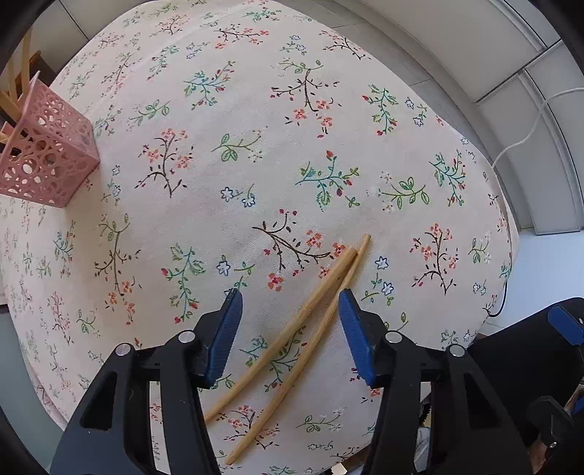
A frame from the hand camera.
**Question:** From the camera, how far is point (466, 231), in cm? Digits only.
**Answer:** 15.3

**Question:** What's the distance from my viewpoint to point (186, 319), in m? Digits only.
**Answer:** 0.135

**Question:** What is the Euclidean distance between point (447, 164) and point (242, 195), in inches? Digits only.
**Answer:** 6.8

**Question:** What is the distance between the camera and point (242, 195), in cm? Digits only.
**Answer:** 14.2

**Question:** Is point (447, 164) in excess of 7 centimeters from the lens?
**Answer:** yes

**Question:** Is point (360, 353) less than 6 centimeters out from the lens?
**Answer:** no

